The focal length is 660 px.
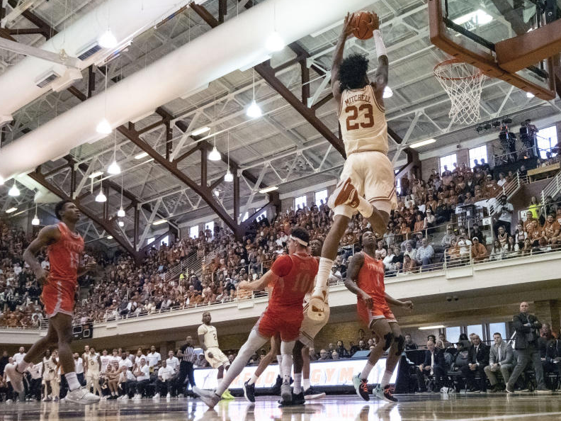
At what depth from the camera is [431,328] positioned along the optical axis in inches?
986

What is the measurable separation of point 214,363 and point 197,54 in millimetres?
8380

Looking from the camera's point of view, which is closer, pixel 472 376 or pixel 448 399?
pixel 448 399

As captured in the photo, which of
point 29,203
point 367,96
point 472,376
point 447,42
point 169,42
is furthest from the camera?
point 29,203

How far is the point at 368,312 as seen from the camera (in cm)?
787

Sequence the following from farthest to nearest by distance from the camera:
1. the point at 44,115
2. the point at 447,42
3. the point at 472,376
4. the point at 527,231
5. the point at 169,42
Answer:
the point at 44,115, the point at 169,42, the point at 527,231, the point at 472,376, the point at 447,42

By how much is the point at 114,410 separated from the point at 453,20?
610cm

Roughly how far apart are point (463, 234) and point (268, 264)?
23.4 feet

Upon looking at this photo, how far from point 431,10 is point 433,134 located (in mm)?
16005

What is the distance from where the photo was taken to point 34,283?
31.2 m

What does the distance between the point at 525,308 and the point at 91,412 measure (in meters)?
8.07

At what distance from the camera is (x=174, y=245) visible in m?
32.5

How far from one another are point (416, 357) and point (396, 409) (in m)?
9.66

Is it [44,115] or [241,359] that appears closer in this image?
[241,359]

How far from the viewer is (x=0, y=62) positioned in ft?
76.5

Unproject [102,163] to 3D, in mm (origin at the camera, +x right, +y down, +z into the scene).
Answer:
(-8223, -2175, 30189)

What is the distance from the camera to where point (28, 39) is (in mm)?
22842

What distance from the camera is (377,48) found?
600 centimetres

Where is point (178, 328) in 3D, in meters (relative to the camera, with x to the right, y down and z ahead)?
(-4.00, 4.64, 25.84)

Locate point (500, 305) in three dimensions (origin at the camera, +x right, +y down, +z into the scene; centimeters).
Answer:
(628, 270, 1891)

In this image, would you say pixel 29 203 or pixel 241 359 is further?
pixel 29 203

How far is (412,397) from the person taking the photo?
1052 centimetres

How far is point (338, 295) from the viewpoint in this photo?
65.6 feet
